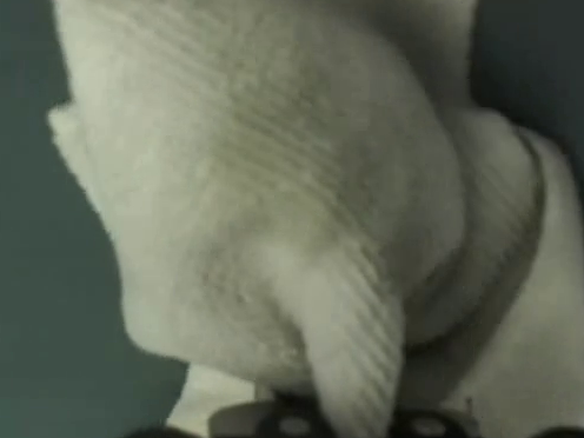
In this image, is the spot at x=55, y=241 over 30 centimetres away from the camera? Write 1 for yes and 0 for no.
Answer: 0
